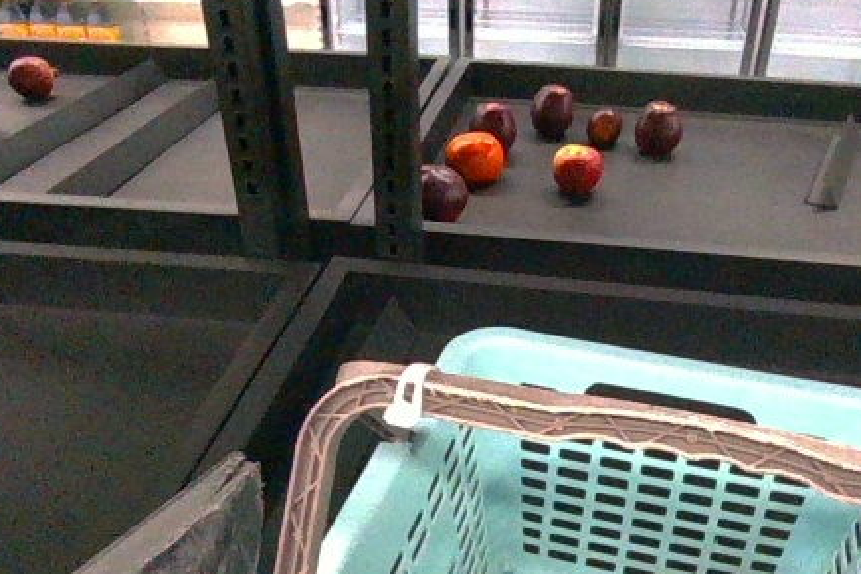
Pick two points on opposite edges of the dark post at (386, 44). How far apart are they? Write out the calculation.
Physical size ≈ 4.6 cm
Edges: (367, 44), (417, 44)
Size in the image = 417 - 367 = 50 px
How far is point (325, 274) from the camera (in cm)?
81.9
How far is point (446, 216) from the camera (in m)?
1.074
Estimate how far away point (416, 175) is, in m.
0.820
